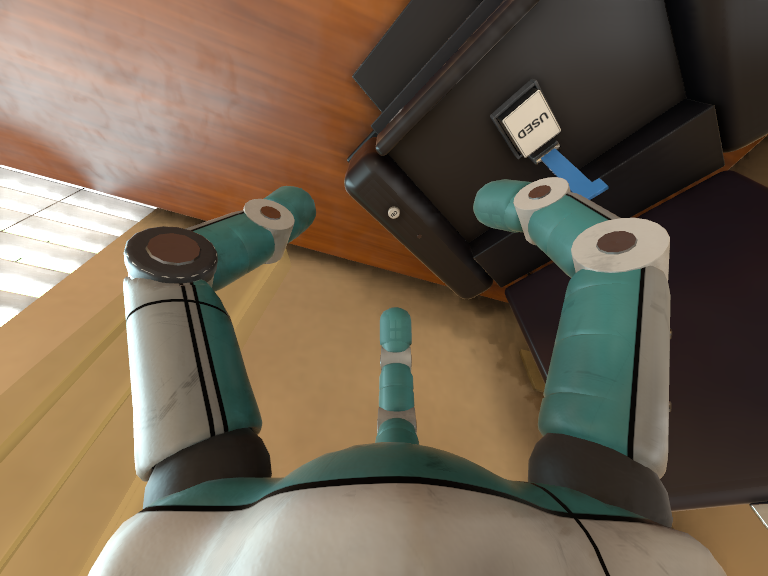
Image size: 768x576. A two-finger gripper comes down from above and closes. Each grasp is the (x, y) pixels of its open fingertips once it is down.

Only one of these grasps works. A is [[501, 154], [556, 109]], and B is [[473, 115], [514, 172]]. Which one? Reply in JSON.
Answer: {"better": "A", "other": "slips"}

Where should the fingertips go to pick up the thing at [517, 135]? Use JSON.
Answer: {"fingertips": [[494, 145], [552, 98]]}

